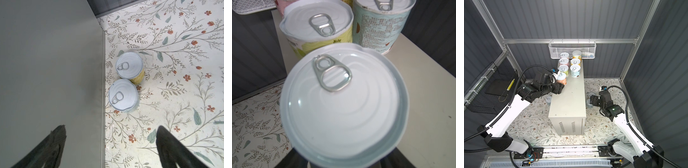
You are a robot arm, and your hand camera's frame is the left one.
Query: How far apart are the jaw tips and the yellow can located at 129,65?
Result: The fingertips are 20.9 cm from the yellow can located at 129,65.
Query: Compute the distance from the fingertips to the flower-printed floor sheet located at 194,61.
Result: It's 31.1 cm.
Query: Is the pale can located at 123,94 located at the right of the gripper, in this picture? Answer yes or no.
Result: yes
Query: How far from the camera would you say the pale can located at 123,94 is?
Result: Estimated at 26.2 cm.
